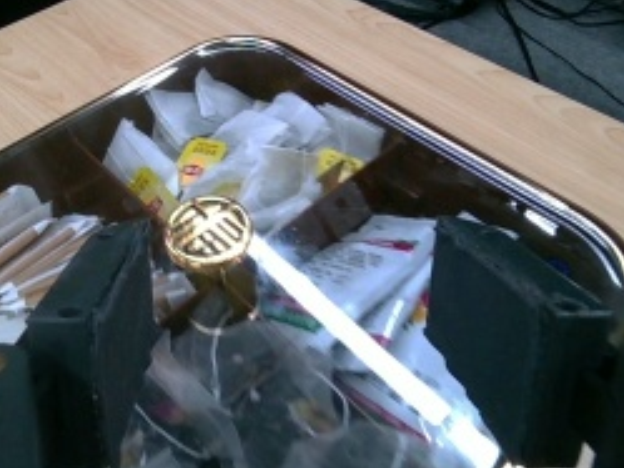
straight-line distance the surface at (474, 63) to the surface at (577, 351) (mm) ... 365
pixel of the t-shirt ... No t-shirt visible
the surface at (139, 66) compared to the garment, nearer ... Not in the image
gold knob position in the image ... (209, 231)
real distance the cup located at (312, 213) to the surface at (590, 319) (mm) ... Not found
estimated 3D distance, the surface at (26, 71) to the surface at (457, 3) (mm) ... 1460
